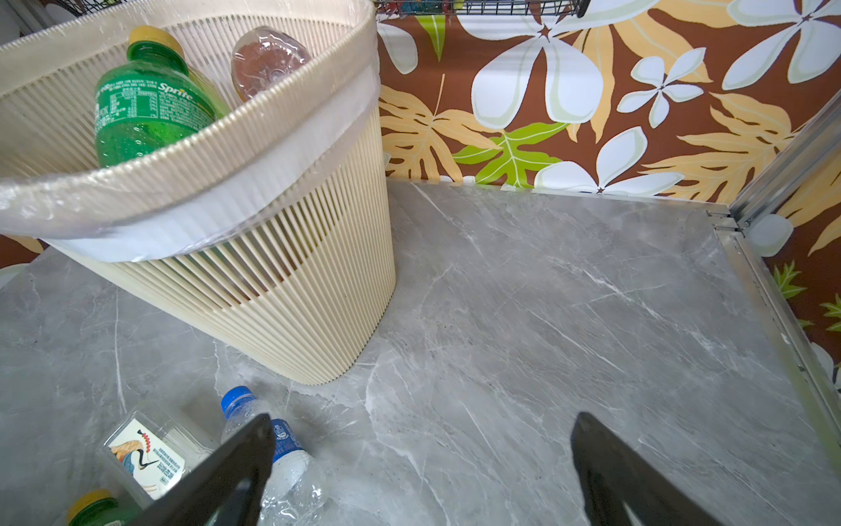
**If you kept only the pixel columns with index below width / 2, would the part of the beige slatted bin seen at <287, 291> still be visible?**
Yes

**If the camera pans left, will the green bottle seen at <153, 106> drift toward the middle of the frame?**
Yes

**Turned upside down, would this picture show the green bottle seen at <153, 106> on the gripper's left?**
No

